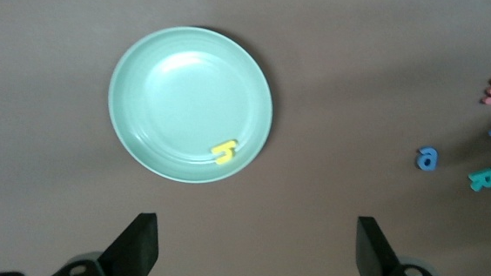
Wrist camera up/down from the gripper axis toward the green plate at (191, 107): Up.
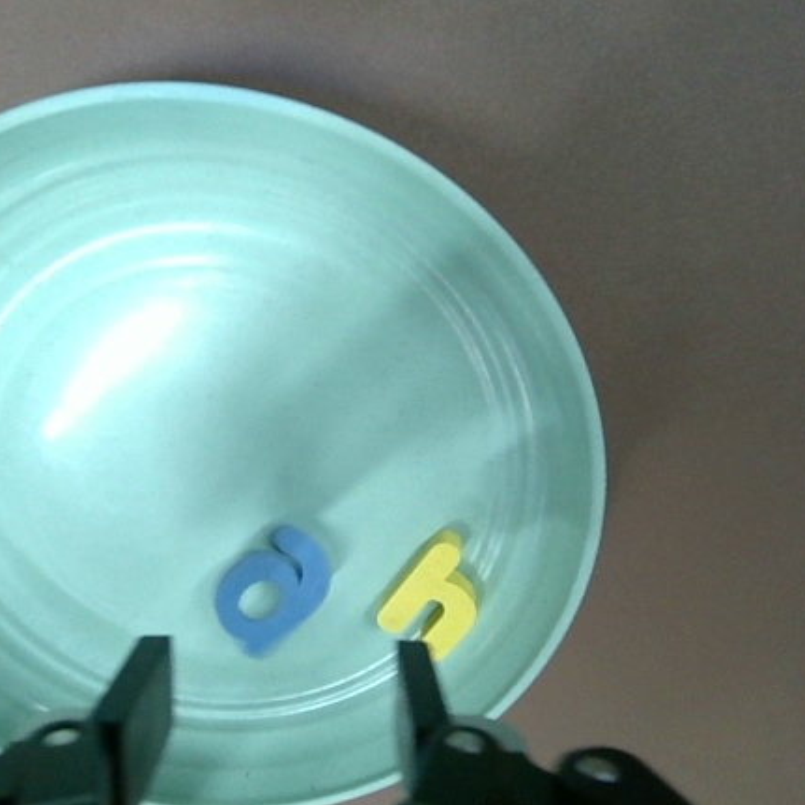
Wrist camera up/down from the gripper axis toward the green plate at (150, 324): Up.
